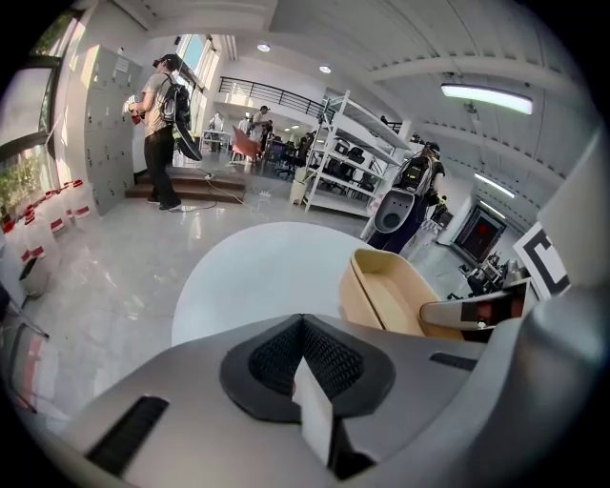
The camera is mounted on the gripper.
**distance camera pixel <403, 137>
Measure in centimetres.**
238.7 cm.

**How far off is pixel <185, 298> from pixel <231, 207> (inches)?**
72.6 in.

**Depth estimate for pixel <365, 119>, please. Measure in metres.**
1.782 m.

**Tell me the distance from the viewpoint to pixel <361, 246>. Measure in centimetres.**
40.4 cm.

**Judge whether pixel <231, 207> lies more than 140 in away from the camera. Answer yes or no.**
No.

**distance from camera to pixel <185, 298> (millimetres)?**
150 mm.

